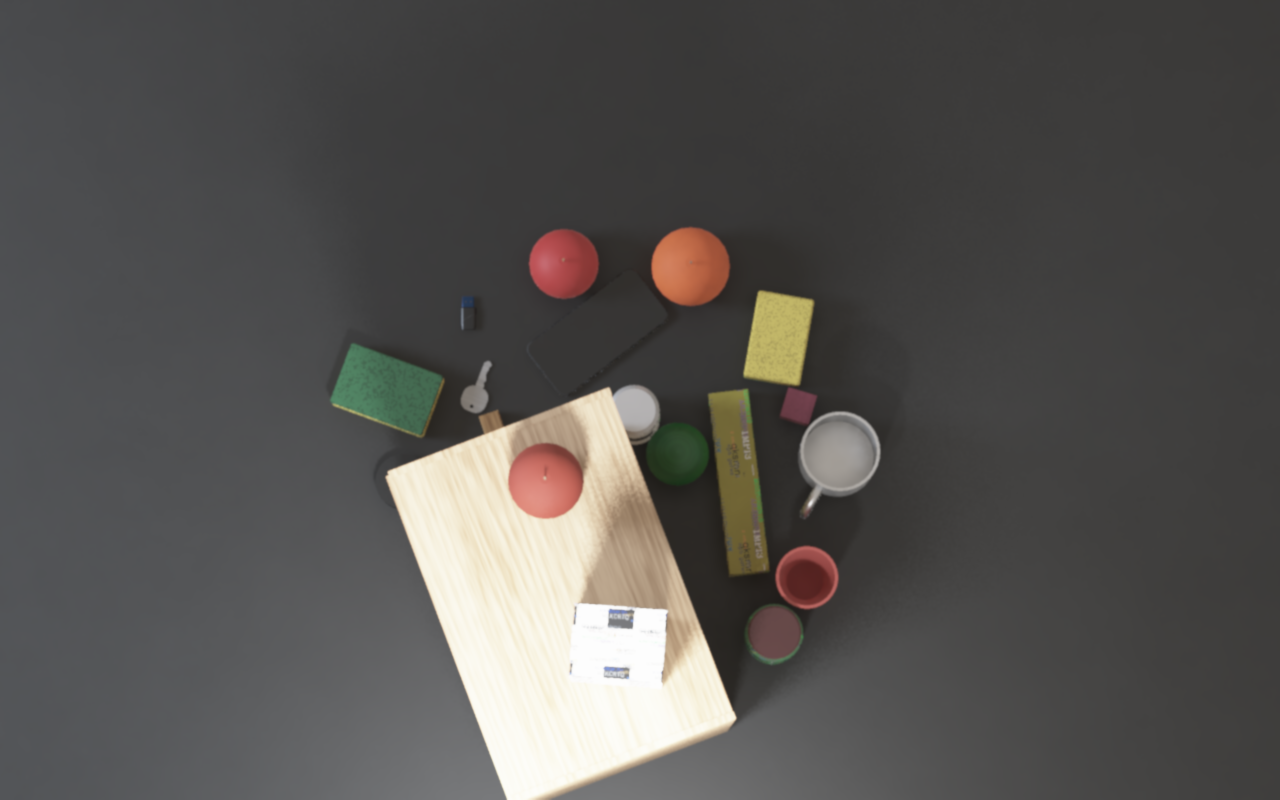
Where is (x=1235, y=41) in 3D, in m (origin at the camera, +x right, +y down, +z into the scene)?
(0.642, -0.386, 5.768)

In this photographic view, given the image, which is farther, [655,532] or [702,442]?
[702,442]

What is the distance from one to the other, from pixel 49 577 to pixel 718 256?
2.603 feet

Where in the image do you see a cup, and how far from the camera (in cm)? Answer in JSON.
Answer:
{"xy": [806, 577], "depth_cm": 571.8}

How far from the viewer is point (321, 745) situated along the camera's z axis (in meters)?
5.708

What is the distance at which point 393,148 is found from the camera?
576.1 cm

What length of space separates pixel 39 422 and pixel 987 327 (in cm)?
102.2

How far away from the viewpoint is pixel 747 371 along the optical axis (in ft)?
18.724

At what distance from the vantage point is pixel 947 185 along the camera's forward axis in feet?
18.884

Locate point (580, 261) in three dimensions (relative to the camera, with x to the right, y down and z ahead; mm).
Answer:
(-63, -147, 5686)

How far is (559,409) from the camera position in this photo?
514.3 centimetres

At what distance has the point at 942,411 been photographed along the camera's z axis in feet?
18.819

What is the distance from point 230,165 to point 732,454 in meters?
0.625

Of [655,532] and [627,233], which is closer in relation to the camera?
[655,532]

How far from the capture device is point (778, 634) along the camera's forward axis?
220.91 inches

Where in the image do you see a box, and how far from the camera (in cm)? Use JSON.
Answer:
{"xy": [738, 483], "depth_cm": 569.2}

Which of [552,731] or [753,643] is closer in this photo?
[552,731]

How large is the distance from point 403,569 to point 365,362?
0.225 metres

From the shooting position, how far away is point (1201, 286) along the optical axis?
5.746 m
